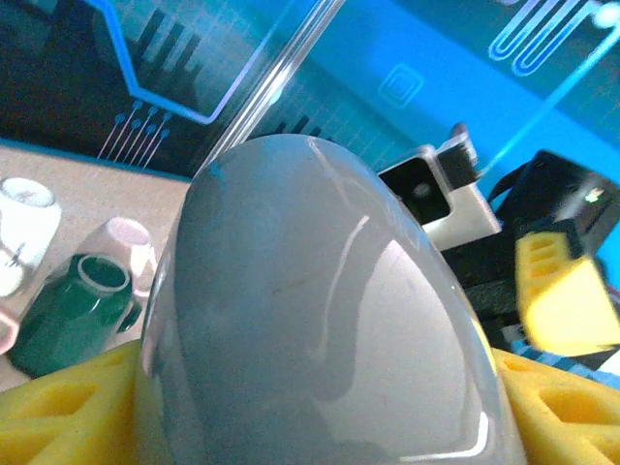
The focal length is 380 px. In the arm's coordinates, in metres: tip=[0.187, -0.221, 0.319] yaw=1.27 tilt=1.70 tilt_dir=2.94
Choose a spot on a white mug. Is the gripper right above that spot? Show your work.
White mug: pixel (31, 212)
Going straight down, the gripper lands at: (315, 370)
Offset right in the picture ≈ -0.191 m
Offset up in the picture ≈ 0.259 m
Picture right, in the arm's axes = (cos(yaw), sin(yaw)) = (cos(1.27), sin(1.27)) = (0.296, 0.955)
Picture up, in the arm's axes = (-sin(yaw), cos(yaw)) = (-0.955, 0.296)
Move = offset right × picture right + offset up × picture up = -0.191 × (0.296, 0.955) + 0.259 × (-0.955, 0.296) = (-0.304, -0.106) m
Goal = tip + move = (0.187, -0.221) + (-0.304, -0.106) = (-0.117, -0.327) m
Length of the move = √((-0.304)² + (-0.106)²) = 0.322 m
Lined up (within 0.02 m)? 0.322 ≥ 0.02, so no
